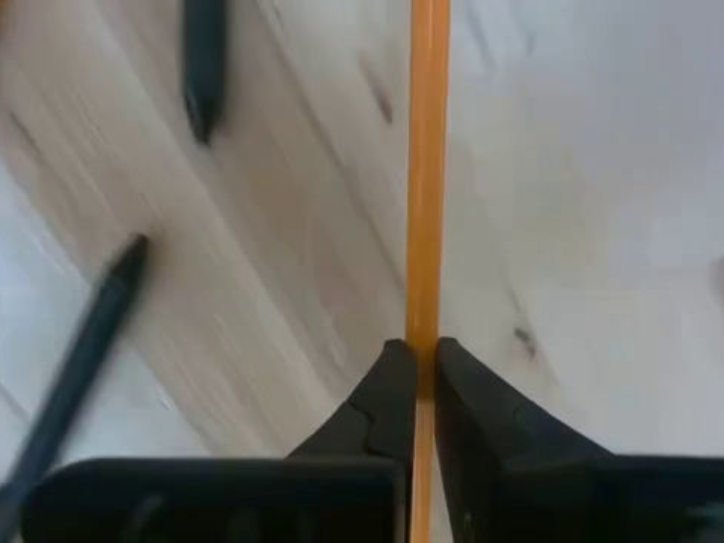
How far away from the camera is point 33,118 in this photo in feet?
0.40

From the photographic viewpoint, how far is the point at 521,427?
0.216 ft

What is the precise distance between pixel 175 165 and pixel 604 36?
4.21 inches

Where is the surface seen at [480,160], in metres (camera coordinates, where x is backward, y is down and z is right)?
(-0.121, -0.027, 0.029)

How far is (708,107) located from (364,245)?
89mm

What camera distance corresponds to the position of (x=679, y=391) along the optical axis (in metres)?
0.14

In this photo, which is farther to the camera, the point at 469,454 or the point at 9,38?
the point at 9,38

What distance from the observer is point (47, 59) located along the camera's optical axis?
11.8 cm

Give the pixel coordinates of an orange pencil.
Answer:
(426,166)

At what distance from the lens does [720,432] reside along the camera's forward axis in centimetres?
14.3

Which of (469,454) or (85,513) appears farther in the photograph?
(469,454)

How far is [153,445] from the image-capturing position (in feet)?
0.50

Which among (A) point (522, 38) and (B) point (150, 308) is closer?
(A) point (522, 38)

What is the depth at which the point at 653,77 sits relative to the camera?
0.11m

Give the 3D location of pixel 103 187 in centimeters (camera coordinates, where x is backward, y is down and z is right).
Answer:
(-12.7, -2.2, -6.6)

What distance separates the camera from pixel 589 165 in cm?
12.1

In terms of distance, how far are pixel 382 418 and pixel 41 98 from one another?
0.377 ft

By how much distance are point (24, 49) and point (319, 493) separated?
132 millimetres
